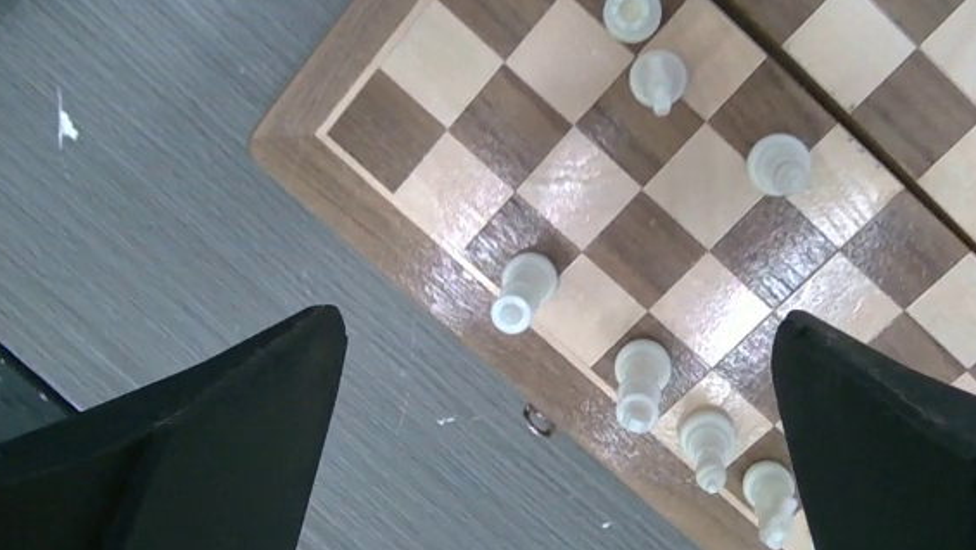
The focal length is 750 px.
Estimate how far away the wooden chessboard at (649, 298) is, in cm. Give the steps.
True size: about 14.1 cm
Opposite edges: (545, 411), (823, 111)
Size in pixels = sqrt((823 - 545)^2 + (411 - 111)^2) = 409 px
Depth = focal length * true size / size in pixels = 750 * 14.1 / 409 = 25.9 cm
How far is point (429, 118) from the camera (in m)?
0.250
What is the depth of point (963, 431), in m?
0.082
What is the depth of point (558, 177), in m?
0.250
